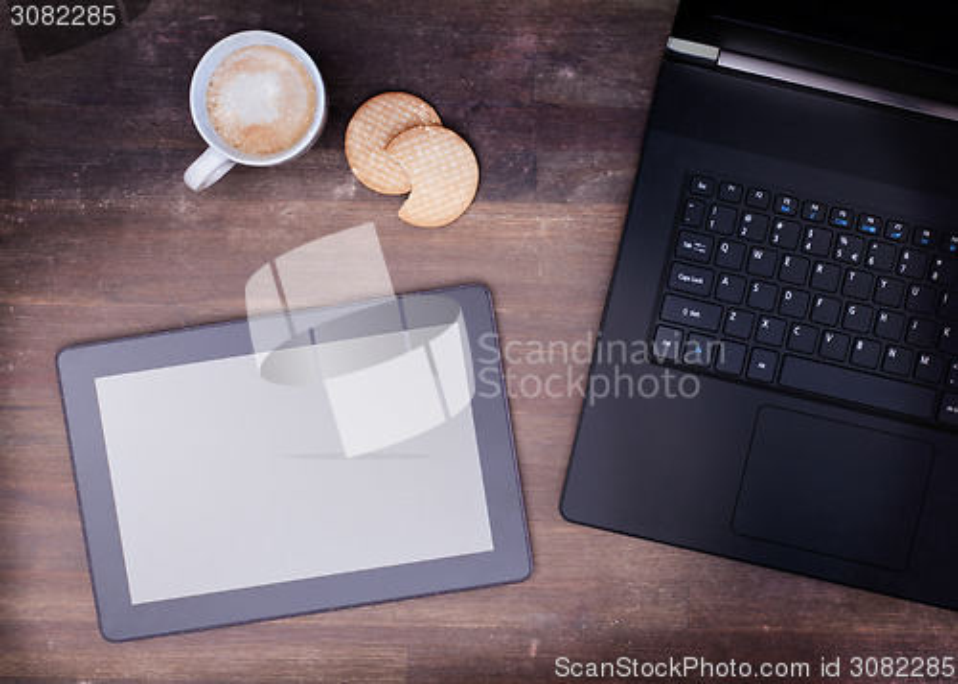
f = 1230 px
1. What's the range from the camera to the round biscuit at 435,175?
~72.5 centimeters.
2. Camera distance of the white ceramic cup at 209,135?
~70.9 centimeters.
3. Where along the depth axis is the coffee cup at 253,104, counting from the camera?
~71.7 centimeters.
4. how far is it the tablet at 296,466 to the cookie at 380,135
~20.4 centimeters.
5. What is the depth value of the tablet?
~74.0 centimeters.
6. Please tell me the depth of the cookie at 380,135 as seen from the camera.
~73.3 centimeters.
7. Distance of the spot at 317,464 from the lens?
~73.9 centimeters.
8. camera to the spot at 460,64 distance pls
~74.5 centimeters.
